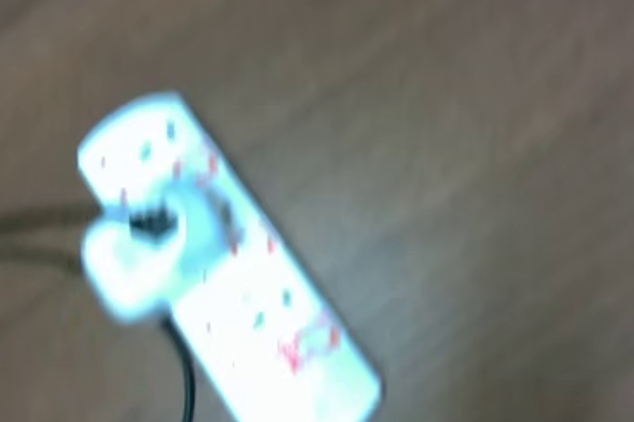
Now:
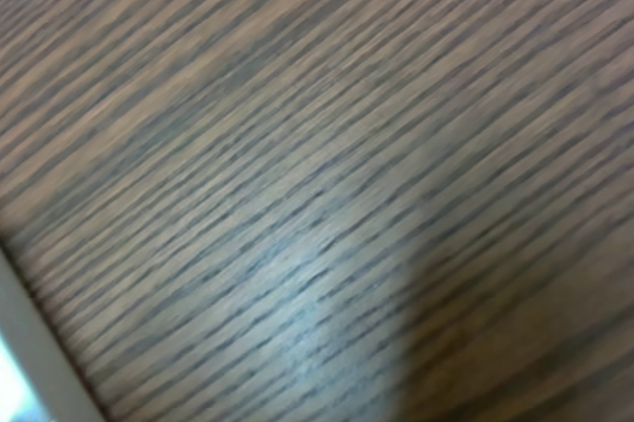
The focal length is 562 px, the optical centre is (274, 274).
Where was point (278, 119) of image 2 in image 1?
[351, 114]
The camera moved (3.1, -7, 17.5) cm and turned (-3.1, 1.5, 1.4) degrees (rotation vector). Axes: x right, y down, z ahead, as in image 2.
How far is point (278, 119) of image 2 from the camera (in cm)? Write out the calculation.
Match in image 1: (351, 114)
Lens distortion: small
Corrected for the turn = (351, 114) rotated by (3.1, -1.5, -1.4) degrees = (333, 79)
Disparity in x = 333 - 278 = 55 px
Pixels from centre = 333 - 274 = 59 px
Depth = (focal length * move right - pixels from centre * move ahead) / disparity = (562 * 3.1 - 59 * 17.5) / 55 = (1742.2 - 1032.5) / 55 = 709.7 / 55 = 12.9 cm
